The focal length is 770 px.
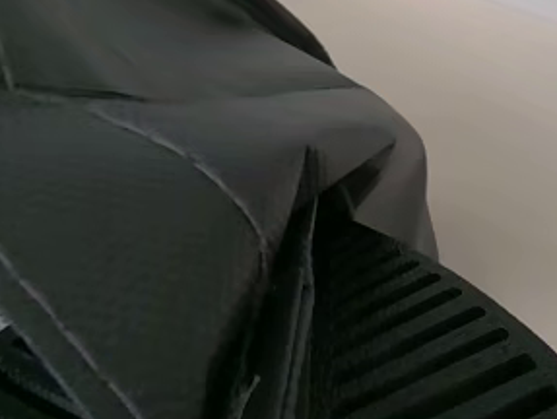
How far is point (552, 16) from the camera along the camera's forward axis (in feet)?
1.746

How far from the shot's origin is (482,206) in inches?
18.55

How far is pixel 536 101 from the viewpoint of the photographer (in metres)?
0.501

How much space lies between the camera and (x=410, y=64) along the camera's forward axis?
534mm

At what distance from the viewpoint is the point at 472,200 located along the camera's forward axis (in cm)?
47.4

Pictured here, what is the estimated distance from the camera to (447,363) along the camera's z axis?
0.086 meters

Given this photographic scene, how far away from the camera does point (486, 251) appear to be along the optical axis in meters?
0.456
